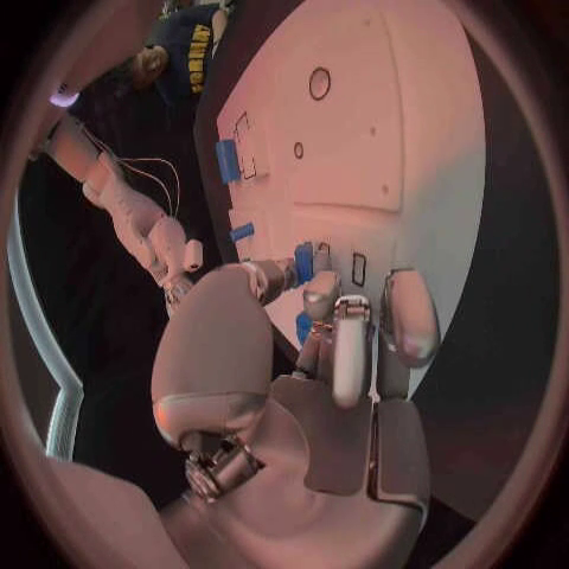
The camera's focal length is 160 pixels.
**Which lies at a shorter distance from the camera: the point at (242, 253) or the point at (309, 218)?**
The point at (309, 218)

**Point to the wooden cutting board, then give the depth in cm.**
Wooden cutting board not visible

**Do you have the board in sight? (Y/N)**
Y

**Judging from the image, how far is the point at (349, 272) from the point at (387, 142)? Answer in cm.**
8.8 cm

